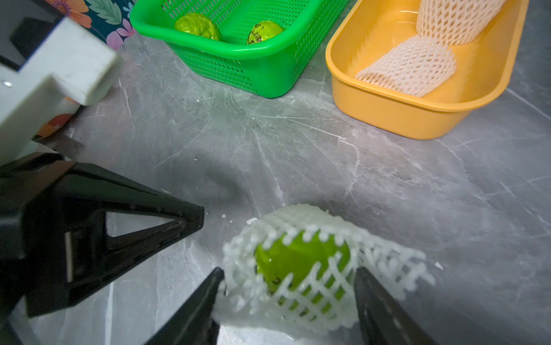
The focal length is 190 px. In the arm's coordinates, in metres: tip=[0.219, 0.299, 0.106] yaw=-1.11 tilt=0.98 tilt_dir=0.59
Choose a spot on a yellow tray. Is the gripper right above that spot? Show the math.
Yellow tray: at (377, 25)
Spot straight below the gripper: (304, 280)
Gap right in the picture ≈ 0.128 m
Gap up in the picture ≈ 0.327 m
Picture right, in the arm's axes = (cos(yaw), sin(yaw)) = (cos(-1.11), sin(-1.11)) = (0.445, -0.896)
Picture up, in the arm's axes = (-sin(yaw), cos(yaw)) = (0.896, 0.445)
Move = gap right × picture right + gap up × picture up = 0.128 × (0.445, -0.896) + 0.327 × (0.896, 0.445) = (0.350, 0.031) m
Target = tip + move = (0.219, 0.299) + (0.350, 0.031) = (0.569, 0.330) m
Distance to move = √(0.350² + 0.031²) = 0.351 m
Lined up (within 0.02 m)? 0.351 ≥ 0.02, so no
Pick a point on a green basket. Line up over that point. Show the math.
Green basket: at (263, 67)
Spot straight below the gripper: (304, 280)
Gap right in the picture ≈ -0.034 m
Gap up in the picture ≈ 0.198 m
Picture right, in the arm's axes = (cos(yaw), sin(yaw)) = (cos(-1.11), sin(-1.11)) = (0.445, -0.896)
Picture up, in the arm's axes = (-sin(yaw), cos(yaw)) = (0.896, 0.445)
Move = gap right × picture right + gap up × picture up = -0.034 × (0.445, -0.896) + 0.198 × (0.896, 0.445) = (0.162, 0.119) m
Target = tip + move = (0.219, 0.299) + (0.162, 0.119) = (0.381, 0.418) m
Distance to move = √(0.162² + 0.119²) = 0.201 m
Lined up already (within 0.02 m)? 0.201 ≥ 0.02, so no
